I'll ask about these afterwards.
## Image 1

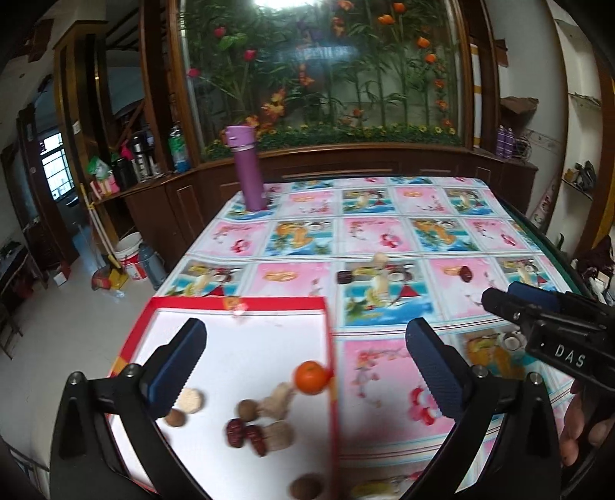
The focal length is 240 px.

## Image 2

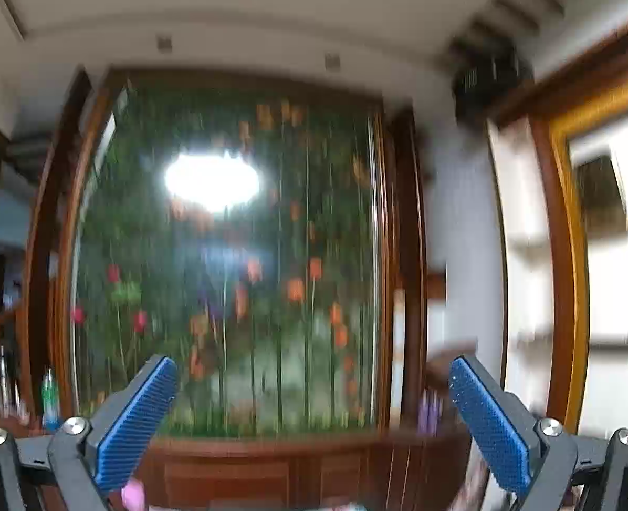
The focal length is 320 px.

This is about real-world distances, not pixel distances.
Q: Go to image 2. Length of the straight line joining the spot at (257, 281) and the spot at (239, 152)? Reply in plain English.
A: The direct distance between the spot at (257, 281) and the spot at (239, 152) works out to 71.9 cm.
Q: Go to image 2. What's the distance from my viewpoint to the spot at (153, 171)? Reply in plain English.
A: Relative to the camera, the spot at (153, 171) sits at a depth of 154.3 cm.
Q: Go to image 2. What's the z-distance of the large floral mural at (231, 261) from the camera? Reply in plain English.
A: The large floral mural at (231, 261) has a depth from the camera of 160.7 cm.
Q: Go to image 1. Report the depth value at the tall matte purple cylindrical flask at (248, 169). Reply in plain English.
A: The distance between the lens and the tall matte purple cylindrical flask at (248, 169) is 52.7 cm.
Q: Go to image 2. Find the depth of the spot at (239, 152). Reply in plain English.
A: From the lens, the spot at (239, 152) is about 169.7 cm away.
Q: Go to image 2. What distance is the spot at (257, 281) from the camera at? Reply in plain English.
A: The spot at (257, 281) lies at roughly 163.6 cm from the camera.
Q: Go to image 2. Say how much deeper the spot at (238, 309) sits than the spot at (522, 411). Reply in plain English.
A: The extra depth of the spot at (238, 309) over the spot at (522, 411) is 152.2 cm.
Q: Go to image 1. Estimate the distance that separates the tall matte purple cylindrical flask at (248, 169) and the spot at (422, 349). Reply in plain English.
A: The Euclidean distance from the tall matte purple cylindrical flask at (248, 169) to the spot at (422, 349) measures 53.4 cm.
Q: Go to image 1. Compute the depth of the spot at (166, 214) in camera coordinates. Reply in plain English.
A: The camera sees the spot at (166, 214) at a depth of 135.4 cm.
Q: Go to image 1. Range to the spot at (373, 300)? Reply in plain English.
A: Looking through the camera, the spot at (373, 300) is about 31.0 cm away.
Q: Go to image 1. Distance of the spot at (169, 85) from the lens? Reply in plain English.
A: The scene depth at the spot at (169, 85) is 111.5 cm.
